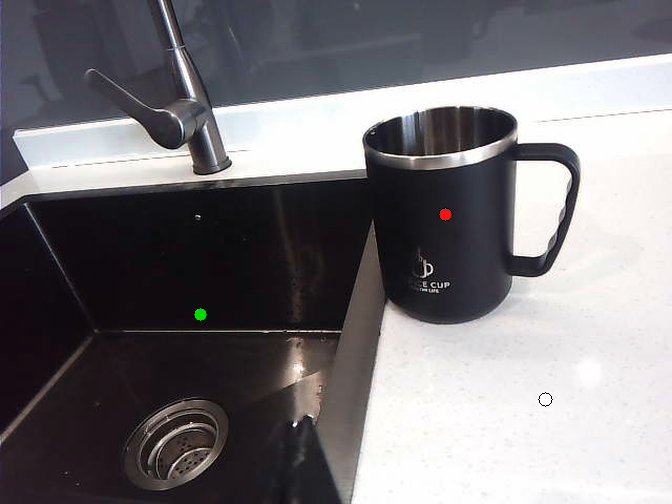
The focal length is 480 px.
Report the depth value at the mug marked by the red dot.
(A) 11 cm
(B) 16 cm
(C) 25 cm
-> C
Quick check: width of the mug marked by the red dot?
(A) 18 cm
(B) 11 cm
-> B
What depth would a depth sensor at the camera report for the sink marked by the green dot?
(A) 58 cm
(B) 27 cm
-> A
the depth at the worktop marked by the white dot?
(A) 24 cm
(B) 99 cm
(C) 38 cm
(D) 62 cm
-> A
